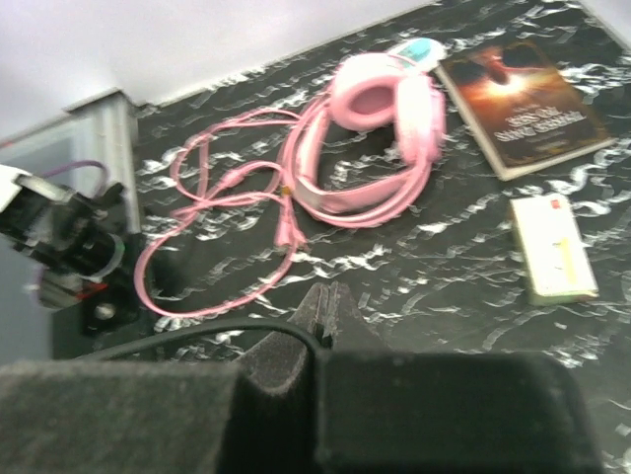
foreground pick, the spot at (405, 128) vs the spot at (25, 355): the spot at (405, 128)
nearest pick (the spot at (501, 165), the spot at (532, 452)): the spot at (532, 452)
point-to-point distance the spot at (275, 451)–the spot at (405, 128): 44.9cm
the spot at (275, 451) range from camera: 5.6cm
deeper object, the spot at (424, 257) vs the spot at (50, 110): the spot at (50, 110)
distance between the spot at (25, 355) and the spot at (501, 165): 62.2cm
